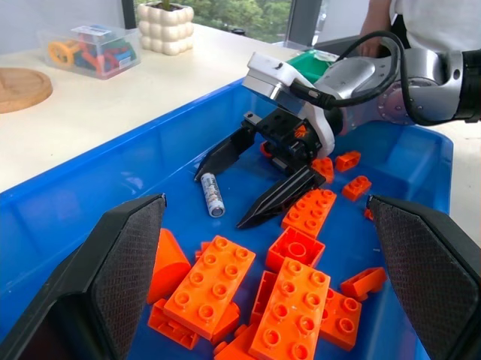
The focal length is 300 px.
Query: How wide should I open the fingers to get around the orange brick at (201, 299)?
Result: about 1.2 inches
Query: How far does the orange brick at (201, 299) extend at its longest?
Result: about 2.4 inches
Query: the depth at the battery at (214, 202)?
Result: about 9.7 inches
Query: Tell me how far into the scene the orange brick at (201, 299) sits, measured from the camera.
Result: about 6.8 inches
